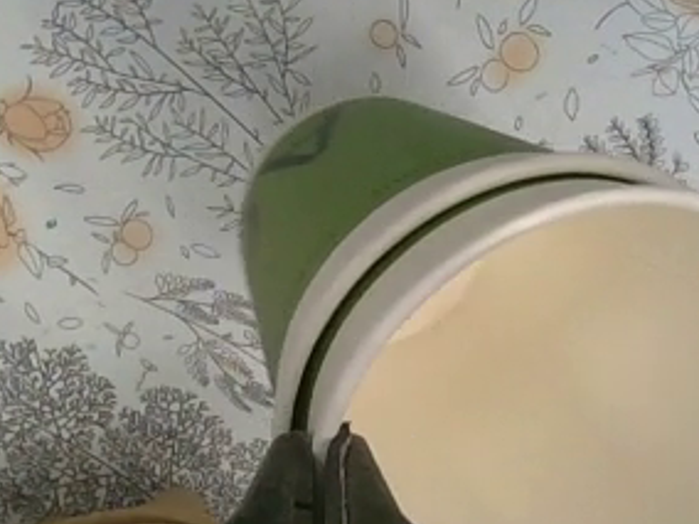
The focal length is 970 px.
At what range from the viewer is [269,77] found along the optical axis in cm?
29.3

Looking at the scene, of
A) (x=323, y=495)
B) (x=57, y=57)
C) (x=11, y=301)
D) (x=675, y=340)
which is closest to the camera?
(x=323, y=495)

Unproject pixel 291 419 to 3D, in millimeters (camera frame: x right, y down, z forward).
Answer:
(-9, 24, 147)

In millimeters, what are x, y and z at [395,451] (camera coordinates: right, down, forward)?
(9, 37, 187)

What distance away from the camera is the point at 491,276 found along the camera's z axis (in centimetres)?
20.4

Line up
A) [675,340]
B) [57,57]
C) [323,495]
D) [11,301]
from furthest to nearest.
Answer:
1. [11,301]
2. [57,57]
3. [675,340]
4. [323,495]

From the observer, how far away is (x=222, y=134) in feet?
0.97

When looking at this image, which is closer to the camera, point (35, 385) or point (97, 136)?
point (97, 136)

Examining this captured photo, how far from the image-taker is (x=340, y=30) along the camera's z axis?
291mm

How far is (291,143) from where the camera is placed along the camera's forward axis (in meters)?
0.22

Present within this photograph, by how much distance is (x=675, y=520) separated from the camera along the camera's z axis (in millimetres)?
174

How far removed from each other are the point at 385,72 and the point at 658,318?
145 millimetres

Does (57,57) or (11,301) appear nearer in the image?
(57,57)

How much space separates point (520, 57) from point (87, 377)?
0.566 feet

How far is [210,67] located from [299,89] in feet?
0.09

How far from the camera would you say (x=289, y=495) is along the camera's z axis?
113 millimetres

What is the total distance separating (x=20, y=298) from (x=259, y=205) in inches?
5.17

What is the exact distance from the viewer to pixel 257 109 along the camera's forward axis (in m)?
0.30

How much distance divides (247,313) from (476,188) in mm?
184

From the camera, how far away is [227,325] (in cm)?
31.9

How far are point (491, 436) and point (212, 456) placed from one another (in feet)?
0.54

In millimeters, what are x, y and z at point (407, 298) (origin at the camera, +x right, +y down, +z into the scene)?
(8, 5, 128)
